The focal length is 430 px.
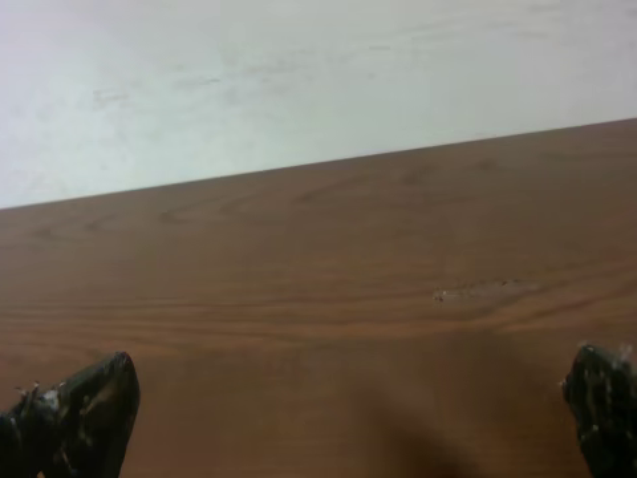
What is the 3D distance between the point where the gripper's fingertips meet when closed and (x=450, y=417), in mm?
199

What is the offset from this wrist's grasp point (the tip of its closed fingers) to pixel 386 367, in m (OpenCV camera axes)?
(0.044, 0.057, 0.210)

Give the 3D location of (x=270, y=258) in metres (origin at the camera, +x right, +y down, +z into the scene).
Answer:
(-0.049, 0.020, 0.453)

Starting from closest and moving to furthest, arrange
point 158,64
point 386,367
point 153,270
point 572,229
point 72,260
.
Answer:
1. point 386,367
2. point 572,229
3. point 153,270
4. point 72,260
5. point 158,64

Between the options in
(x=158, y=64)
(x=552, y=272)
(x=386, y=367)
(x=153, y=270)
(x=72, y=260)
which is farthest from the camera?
(x=158, y=64)

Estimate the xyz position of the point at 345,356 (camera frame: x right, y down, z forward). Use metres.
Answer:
(0.021, 0.088, 0.322)

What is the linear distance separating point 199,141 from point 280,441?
1.559ft

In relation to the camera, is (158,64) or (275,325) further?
(158,64)

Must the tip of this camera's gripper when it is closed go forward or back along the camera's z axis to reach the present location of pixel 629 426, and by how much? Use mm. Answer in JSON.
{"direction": "back", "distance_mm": 22}

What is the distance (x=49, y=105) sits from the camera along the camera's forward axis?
2.102 feet

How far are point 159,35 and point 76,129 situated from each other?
20.5 centimetres

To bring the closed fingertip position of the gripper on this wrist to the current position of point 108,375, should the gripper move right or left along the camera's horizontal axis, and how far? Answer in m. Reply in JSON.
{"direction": "left", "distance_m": 0.046}

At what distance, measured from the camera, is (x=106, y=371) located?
3.40 inches

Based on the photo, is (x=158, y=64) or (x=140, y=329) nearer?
(x=140, y=329)

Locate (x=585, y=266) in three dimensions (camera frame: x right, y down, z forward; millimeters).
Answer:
(220, 22, 340)

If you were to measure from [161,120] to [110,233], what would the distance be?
175 millimetres

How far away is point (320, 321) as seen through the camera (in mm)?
359

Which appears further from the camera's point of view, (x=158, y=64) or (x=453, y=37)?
(x=158, y=64)

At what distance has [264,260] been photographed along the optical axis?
45.1cm

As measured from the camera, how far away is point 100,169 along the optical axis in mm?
688

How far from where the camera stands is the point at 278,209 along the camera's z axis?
539mm

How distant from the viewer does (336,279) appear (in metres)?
0.399

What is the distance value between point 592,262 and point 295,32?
16.73 inches

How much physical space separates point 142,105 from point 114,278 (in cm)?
26.8

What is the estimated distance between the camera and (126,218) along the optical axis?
61.5 cm

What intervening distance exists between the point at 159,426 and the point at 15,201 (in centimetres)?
62.1

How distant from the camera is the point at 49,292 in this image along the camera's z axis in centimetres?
49.3
